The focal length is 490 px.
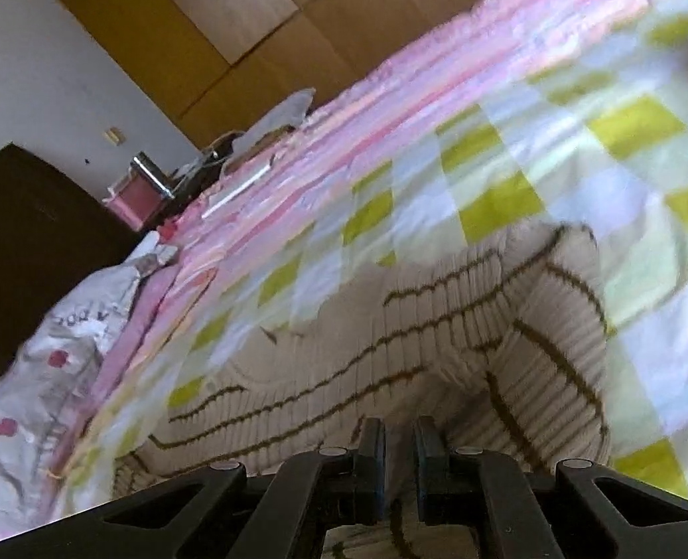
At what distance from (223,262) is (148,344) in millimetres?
191

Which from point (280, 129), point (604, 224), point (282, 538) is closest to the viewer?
point (282, 538)

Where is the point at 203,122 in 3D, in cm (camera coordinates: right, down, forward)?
(-71.7, -78.9, 234.5)

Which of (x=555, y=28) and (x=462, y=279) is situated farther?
(x=555, y=28)

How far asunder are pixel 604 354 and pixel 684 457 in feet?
0.170

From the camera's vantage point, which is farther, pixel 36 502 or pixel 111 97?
pixel 111 97

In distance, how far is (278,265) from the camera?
55.6 centimetres

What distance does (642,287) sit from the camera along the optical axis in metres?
0.193

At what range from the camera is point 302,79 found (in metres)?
2.186

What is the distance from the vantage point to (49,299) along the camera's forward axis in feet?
3.908

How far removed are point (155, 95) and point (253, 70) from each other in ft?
1.752

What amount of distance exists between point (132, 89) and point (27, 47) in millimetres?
630

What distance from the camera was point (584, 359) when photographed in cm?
16.8

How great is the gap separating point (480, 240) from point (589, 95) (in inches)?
7.08

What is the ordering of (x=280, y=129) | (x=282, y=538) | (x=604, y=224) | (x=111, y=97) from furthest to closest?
(x=111, y=97)
(x=280, y=129)
(x=604, y=224)
(x=282, y=538)

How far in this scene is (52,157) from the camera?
5.192ft

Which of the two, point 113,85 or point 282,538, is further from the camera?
point 113,85

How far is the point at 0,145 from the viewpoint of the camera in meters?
1.381

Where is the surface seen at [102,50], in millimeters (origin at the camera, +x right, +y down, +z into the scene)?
(-1252, -1167, 2122)

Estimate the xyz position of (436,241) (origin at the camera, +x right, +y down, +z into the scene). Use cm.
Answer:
(6.4, -2.6, 34.0)

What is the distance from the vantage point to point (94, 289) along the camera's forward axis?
35.72 inches

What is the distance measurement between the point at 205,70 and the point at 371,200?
6.769 ft

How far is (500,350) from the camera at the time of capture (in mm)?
203
